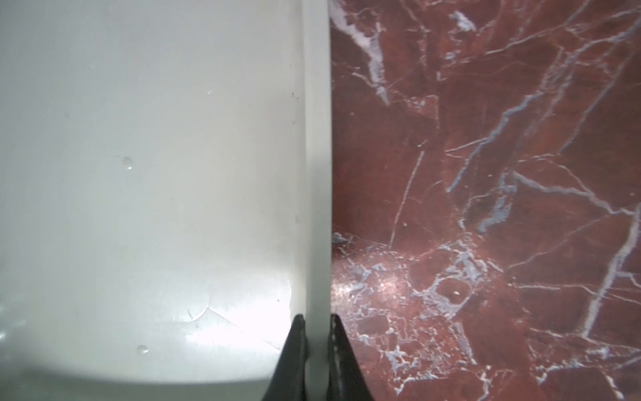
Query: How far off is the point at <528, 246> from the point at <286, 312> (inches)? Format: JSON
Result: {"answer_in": 6.2}
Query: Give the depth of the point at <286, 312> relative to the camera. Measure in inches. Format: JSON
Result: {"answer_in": 5.6}
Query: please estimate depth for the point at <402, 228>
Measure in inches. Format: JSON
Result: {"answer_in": 5.7}
